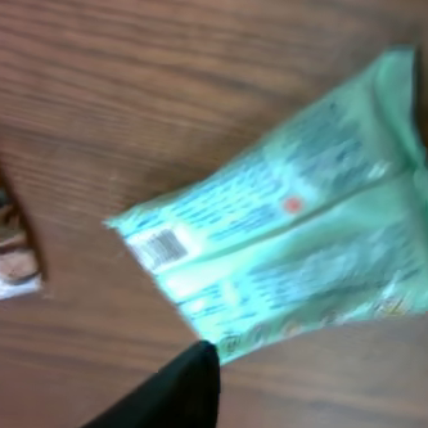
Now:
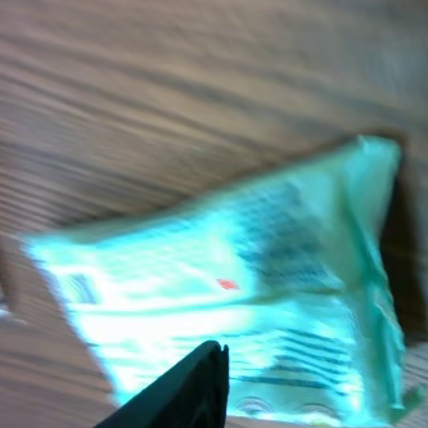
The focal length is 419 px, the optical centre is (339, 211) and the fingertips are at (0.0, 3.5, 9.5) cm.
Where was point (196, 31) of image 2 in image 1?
[220, 27]
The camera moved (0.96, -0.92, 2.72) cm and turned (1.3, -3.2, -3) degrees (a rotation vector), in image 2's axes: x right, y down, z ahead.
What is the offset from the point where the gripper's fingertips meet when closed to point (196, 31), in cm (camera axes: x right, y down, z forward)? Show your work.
Same point in image 1: (220, 27)
Lens distortion: small
Corrected for the turn = (220, 27) rotated by (-1.3, 3.2, 3) degrees = (255, 35)
Parallax in x = 255 - 196 = 59 px
Pixels from centre = 255 - 339 = -84 px
Depth = (focal length * move right - pixels from centre * move ahead) / parallax = (419 * 0.96 - (-84) * 2.72) / 59 = (402.24 - (-228.48)) / 59 = 630.72 / 59 = 10.7 cm
Right of the camera = (x - centre x) * depth / focal length = (196 - 339) * 10.7 / 419 = -3.7 cm
Down from the camera = (y - centre y) * depth / focal length = (31 - 211) * 10.7 / 419 = -4.6 cm
Offset = (right, down, depth) - fingertips = (-3.7, -4.6, 10.7) - (0.0, 3.5, 9.5) = (-3.7, -8.1, 1.2) cm
Between the fingers? no
